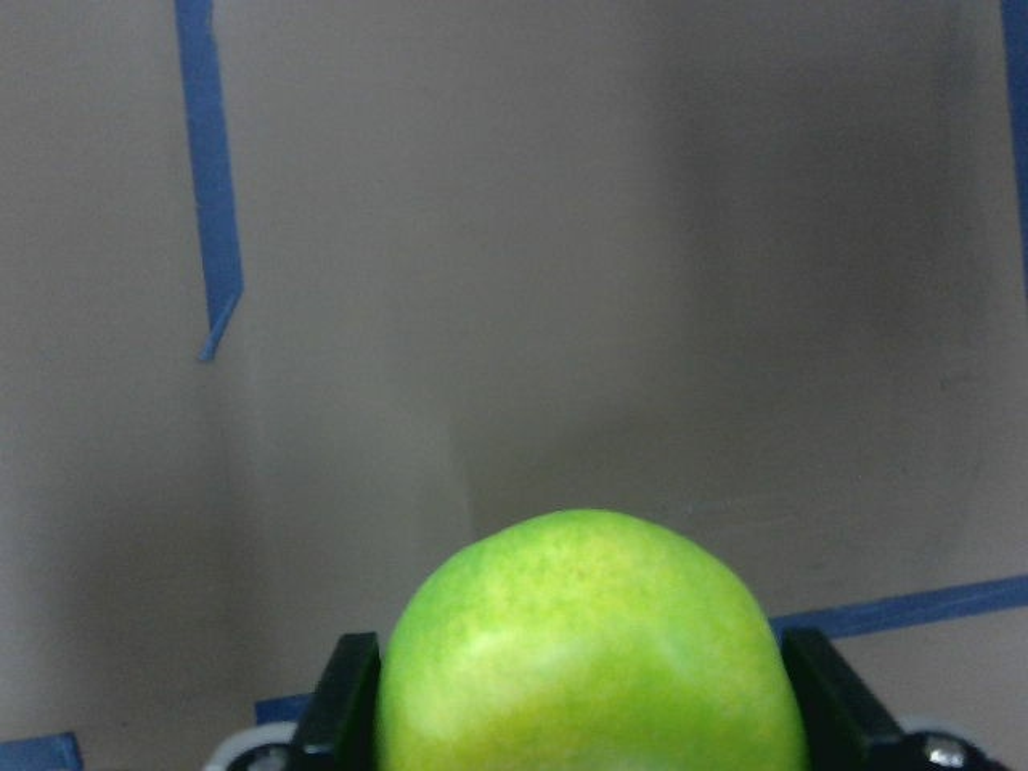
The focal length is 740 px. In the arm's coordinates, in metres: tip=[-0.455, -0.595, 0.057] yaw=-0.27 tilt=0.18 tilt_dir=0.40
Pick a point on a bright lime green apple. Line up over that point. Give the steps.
Bright lime green apple: at (583, 641)
Going straight down, the gripper lands at: (576, 655)
Offset right in the image ≈ -0.001 m
Offset up in the image ≈ 0.008 m
Image right, in the arm's axes = (cos(yaw), sin(yaw)) = (cos(-0.27), sin(-0.27)) = (0.964, -0.267)
Image up, in the arm's axes = (-sin(yaw), cos(yaw)) = (0.267, 0.964)
Move = offset right × image right + offset up × image up = -0.001 × (0.964, -0.267) + 0.008 × (0.267, 0.964) = (0.001, 0.008) m
Target = tip + move = (-0.455, -0.595) + (0.001, 0.008) = (-0.454, -0.587) m
Length of the move = √(0.001² + 0.008²) = 0.008 m
Lined up already (within 0.02 m)? 0.008 < 0.02, so yes
